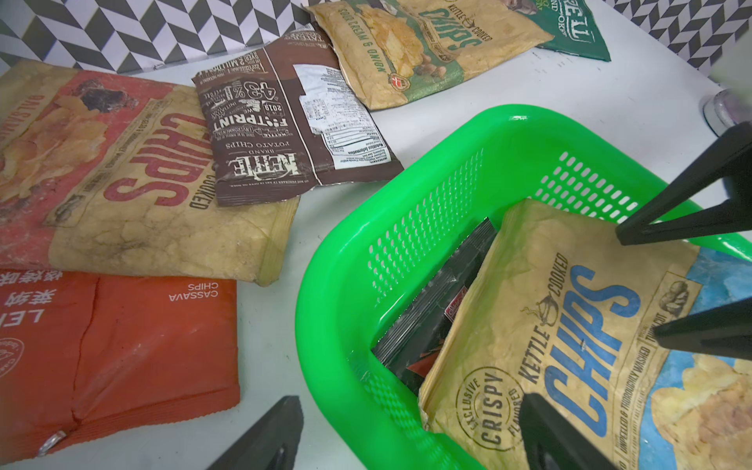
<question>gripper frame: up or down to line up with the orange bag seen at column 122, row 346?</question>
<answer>The gripper should go down.</answer>
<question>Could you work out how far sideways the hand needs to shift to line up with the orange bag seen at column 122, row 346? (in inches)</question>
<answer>Close to 7.0 in left.</answer>
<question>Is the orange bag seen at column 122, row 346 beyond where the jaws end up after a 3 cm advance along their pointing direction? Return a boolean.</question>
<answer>true</answer>
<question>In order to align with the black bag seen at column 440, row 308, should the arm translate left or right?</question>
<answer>Right, as far as I can tell.</answer>
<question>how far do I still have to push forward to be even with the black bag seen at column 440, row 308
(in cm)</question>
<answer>Close to 11.8 cm.</answer>
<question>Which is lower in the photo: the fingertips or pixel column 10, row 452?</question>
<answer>Pixel column 10, row 452 is lower in the photo.</answer>
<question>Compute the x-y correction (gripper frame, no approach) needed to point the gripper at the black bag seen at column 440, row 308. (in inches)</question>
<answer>Move 1.5 in right and 2.3 in down.</answer>
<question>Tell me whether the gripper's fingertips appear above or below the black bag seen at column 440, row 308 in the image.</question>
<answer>In the image, the gripper's fingertips are below the black bag seen at column 440, row 308.</answer>
